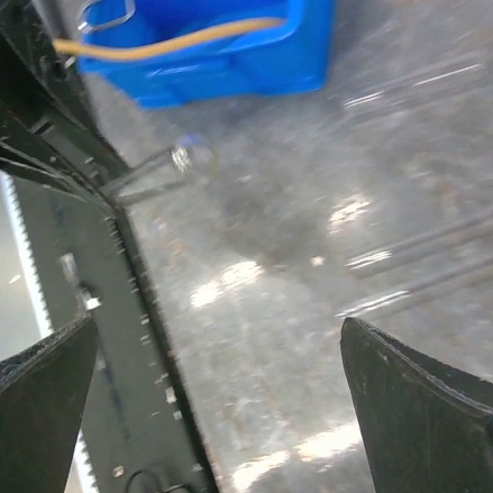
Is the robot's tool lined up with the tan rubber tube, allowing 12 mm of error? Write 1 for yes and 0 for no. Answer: 0
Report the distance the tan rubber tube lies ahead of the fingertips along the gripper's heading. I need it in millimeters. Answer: 242 mm
